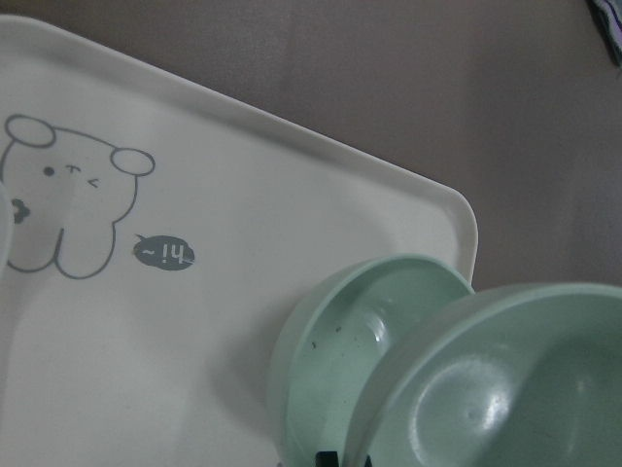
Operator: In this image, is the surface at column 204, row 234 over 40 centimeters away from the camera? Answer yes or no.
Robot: No.
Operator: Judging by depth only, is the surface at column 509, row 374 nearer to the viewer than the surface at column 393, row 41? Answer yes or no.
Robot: Yes.
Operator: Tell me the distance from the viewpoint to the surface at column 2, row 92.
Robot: 18 centimeters.
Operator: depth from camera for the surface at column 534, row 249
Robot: 37 centimeters.
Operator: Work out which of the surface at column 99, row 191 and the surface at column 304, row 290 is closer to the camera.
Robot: The surface at column 99, row 191.
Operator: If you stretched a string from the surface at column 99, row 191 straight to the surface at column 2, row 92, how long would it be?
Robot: 5 centimeters.
